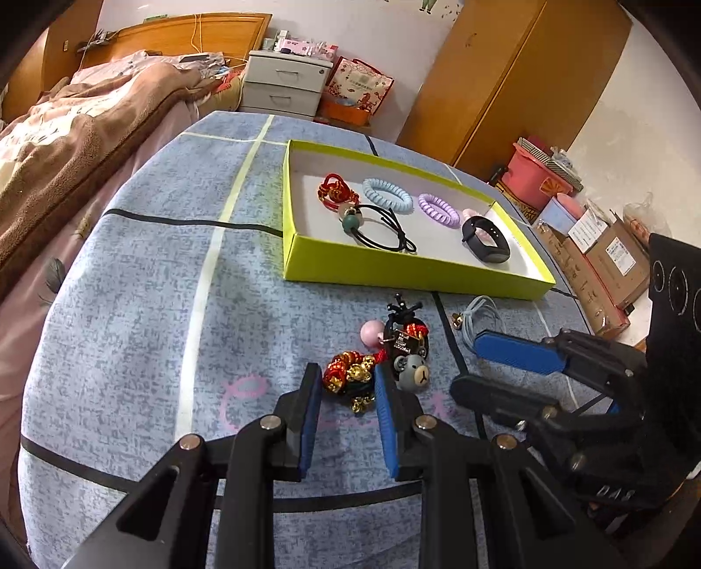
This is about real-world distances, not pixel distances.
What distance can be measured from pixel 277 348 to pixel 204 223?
10.2 cm

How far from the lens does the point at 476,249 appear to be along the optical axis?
0.241 m

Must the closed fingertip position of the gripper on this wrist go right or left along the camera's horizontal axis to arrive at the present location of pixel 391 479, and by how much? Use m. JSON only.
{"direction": "right", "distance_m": 0.021}

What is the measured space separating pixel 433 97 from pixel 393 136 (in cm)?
49.3

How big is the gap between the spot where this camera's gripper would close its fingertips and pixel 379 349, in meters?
0.025

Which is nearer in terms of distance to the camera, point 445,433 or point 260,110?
point 445,433

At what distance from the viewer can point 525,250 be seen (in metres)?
0.271

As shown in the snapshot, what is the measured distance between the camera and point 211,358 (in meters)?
0.113

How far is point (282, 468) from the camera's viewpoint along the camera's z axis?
64 mm

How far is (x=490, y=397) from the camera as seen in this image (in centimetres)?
10.2

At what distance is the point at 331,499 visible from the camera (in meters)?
0.092

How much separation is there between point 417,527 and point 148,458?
0.123 meters

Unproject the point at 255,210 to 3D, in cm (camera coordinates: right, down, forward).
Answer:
(-6.8, -6.8, 18.4)

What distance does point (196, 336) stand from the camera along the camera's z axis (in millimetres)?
116

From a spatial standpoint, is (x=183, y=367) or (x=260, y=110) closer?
(x=183, y=367)

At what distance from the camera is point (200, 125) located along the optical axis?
253mm

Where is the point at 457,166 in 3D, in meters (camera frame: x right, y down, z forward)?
(0.492, -0.599, 1.018)

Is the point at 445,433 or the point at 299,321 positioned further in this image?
the point at 299,321

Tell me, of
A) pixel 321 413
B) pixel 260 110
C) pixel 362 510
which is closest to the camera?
pixel 362 510

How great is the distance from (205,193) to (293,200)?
0.073 m

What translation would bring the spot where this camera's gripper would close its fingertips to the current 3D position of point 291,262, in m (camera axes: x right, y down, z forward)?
(-0.030, -0.056, 0.014)

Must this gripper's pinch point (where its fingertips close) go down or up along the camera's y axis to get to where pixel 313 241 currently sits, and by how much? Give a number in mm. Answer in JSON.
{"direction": "up", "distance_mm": 65}

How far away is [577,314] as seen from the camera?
11.34 inches

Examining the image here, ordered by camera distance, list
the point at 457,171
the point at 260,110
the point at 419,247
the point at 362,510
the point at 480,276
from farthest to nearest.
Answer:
the point at 260,110, the point at 457,171, the point at 419,247, the point at 480,276, the point at 362,510

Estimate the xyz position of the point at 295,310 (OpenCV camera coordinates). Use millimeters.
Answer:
(-28, 5, 147)

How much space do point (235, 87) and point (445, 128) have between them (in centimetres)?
101.3

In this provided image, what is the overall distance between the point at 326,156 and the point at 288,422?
0.238 metres
